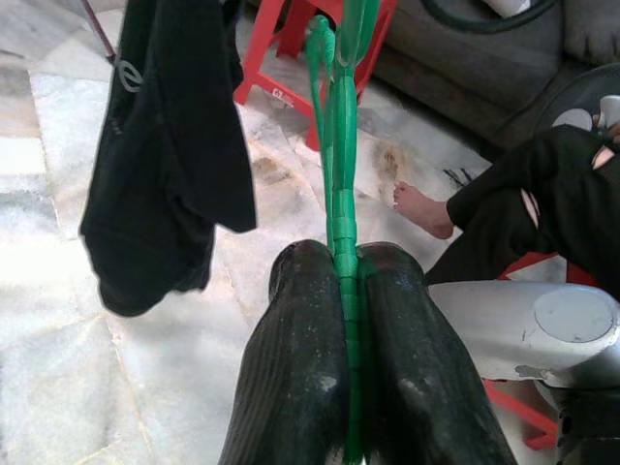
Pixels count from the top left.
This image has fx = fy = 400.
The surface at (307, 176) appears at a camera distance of 118.1 cm.
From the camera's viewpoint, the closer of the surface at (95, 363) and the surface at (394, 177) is the surface at (95, 363).
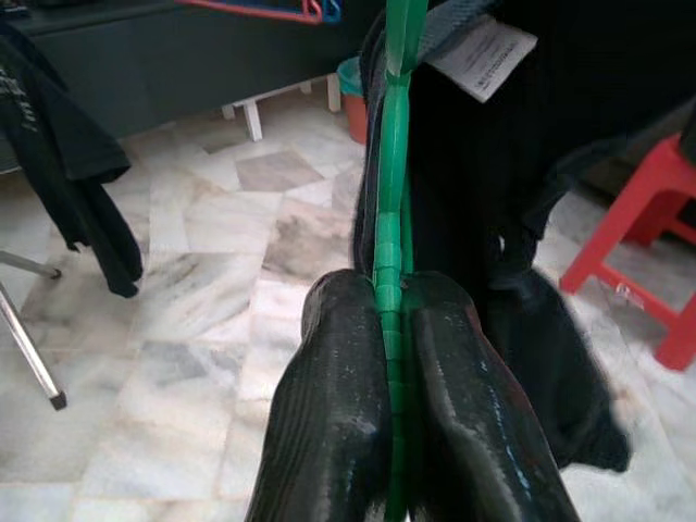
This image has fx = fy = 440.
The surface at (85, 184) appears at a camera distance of 82.2 cm.
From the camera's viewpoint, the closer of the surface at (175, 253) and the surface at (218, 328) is the surface at (218, 328).
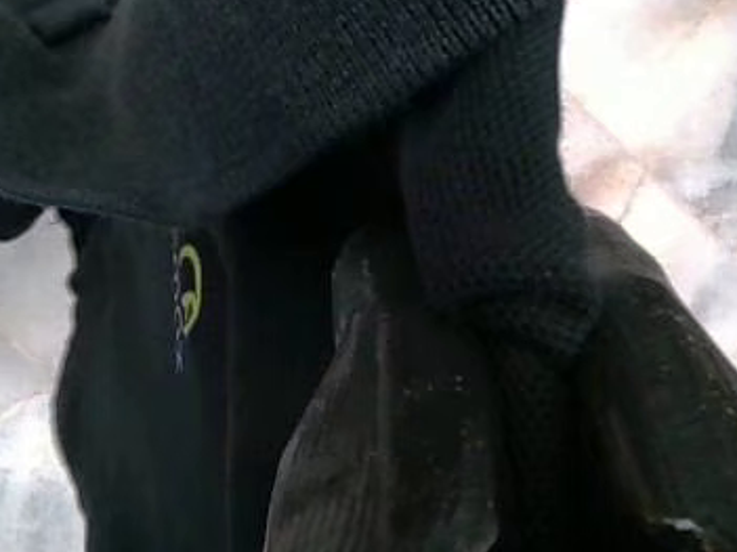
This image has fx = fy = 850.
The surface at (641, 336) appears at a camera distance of 6.4 cm.
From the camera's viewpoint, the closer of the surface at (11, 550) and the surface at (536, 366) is the surface at (536, 366).
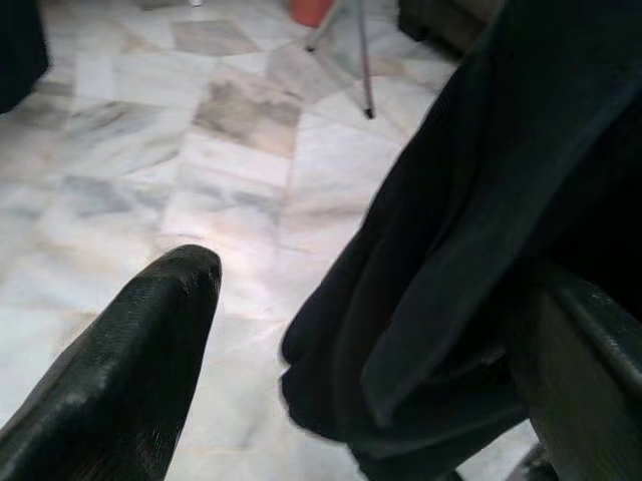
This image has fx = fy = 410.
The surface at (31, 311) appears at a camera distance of 76.6 cm.
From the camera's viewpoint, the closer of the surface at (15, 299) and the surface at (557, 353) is the surface at (557, 353).
